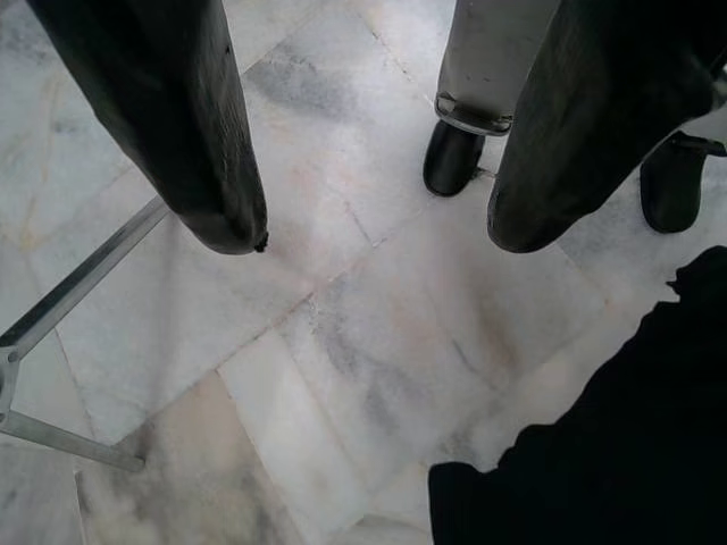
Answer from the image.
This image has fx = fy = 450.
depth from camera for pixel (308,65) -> 25.8 inches
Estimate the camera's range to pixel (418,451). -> 25.8 inches
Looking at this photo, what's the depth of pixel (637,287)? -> 24.4 inches
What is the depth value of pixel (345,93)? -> 25.7 inches
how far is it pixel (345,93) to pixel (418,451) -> 20.7 inches
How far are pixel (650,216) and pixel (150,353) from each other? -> 29.2 inches
